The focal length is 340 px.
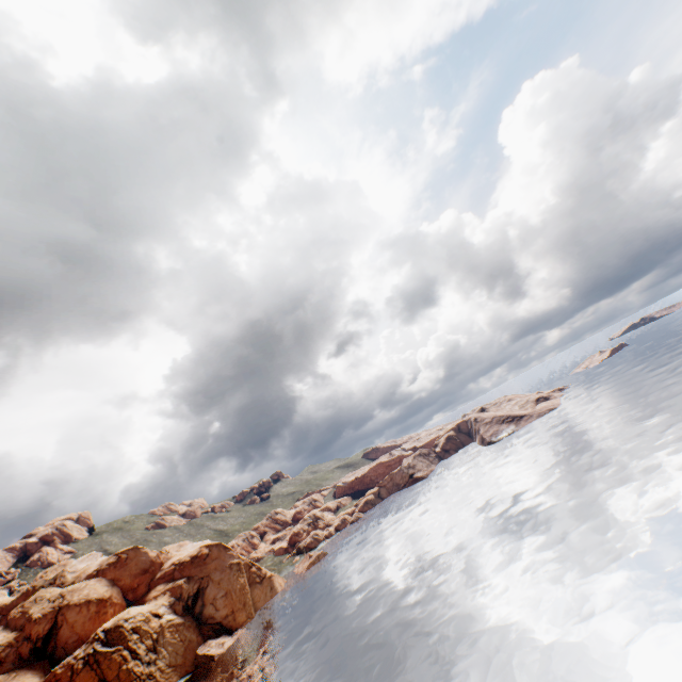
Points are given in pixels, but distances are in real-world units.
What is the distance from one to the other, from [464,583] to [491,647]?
13.6 metres

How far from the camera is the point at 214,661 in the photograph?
220 ft

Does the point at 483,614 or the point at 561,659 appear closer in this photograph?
the point at 561,659

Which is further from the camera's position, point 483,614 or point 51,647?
point 51,647

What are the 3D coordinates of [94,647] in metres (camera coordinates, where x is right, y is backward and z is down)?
(-48.11, -66.50, 59.75)

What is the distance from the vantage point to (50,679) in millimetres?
63406

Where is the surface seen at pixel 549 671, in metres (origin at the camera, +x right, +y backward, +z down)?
(16.24, -26.58, 25.79)

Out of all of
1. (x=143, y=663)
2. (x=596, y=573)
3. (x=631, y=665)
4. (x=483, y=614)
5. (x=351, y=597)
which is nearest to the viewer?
(x=631, y=665)

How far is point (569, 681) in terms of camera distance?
25.0 metres

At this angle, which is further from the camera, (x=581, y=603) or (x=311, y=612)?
(x=311, y=612)

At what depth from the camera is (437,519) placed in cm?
7569

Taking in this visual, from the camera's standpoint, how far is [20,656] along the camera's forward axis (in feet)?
230

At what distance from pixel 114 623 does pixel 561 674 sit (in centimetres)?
8358

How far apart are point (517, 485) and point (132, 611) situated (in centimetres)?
8558

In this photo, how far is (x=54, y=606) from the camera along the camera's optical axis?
245 feet

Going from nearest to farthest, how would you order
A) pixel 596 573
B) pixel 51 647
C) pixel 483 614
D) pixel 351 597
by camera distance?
pixel 596 573 < pixel 483 614 < pixel 351 597 < pixel 51 647

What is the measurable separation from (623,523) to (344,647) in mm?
38524

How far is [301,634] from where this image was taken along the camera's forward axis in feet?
188

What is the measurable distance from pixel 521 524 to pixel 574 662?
27737mm

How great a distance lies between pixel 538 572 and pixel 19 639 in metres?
103

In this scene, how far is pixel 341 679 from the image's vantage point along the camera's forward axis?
3981 cm

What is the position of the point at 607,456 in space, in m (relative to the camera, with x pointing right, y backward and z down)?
(45.87, -58.59, 19.87)

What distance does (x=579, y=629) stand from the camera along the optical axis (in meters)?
28.8
